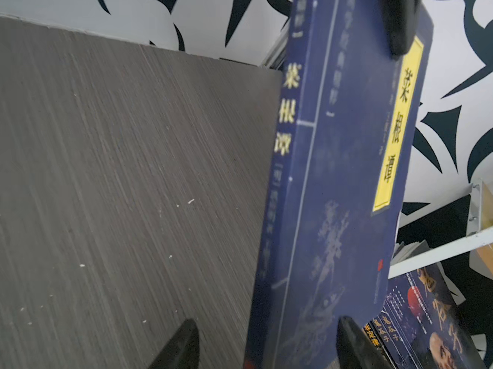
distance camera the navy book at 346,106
I'd estimate 8.9 cm.
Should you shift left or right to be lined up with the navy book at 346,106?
The answer is right.
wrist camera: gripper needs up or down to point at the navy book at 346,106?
Camera frame says up.
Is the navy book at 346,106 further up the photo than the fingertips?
Yes.
